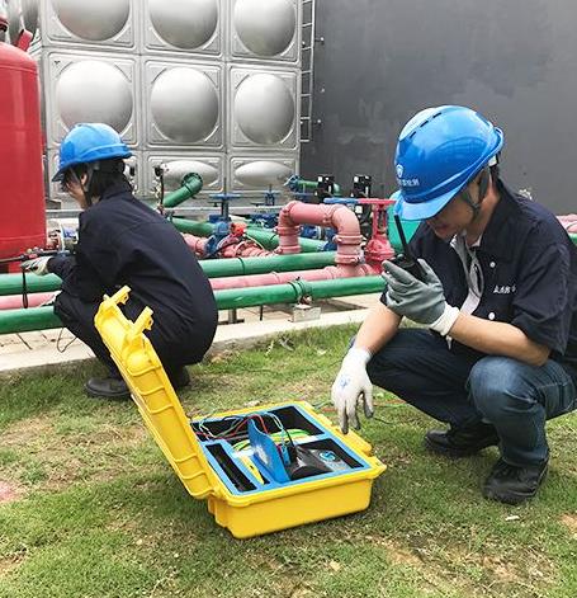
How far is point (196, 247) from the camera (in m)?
5.822
